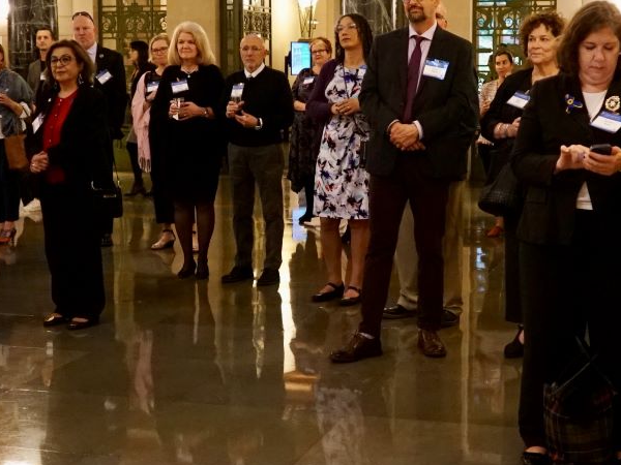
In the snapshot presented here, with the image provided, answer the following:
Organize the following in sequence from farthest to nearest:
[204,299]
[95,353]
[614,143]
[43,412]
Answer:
[204,299] > [95,353] > [43,412] > [614,143]

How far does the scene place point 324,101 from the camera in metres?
6.99

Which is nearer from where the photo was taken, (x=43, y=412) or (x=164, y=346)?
(x=43, y=412)

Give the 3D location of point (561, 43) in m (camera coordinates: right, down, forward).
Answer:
(0.81, -0.61, 3.79)

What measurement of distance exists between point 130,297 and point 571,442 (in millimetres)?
3689

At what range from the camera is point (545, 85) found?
3847mm

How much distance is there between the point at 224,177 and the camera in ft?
44.2

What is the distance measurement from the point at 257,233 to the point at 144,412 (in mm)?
4947

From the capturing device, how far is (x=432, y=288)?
5.30 meters

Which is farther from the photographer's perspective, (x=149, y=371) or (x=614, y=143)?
(x=149, y=371)

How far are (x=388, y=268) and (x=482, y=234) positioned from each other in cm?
426

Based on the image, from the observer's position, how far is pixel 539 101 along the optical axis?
383 centimetres

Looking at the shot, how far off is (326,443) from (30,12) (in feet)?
25.6

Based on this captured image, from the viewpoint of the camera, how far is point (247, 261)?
7.39 metres

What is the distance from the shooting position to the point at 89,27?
9.14m

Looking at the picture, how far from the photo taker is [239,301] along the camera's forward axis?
6.75 metres

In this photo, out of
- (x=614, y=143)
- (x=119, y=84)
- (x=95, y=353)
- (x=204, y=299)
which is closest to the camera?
(x=614, y=143)

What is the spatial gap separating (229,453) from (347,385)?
95cm

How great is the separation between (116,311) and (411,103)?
220 cm

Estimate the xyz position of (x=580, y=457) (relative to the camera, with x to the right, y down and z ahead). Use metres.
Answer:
(0.86, 0.72, 3.77)

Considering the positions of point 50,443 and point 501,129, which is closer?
point 50,443

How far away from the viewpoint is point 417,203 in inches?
206

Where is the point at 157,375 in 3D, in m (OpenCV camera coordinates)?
(-0.66, 0.62, 5.15)
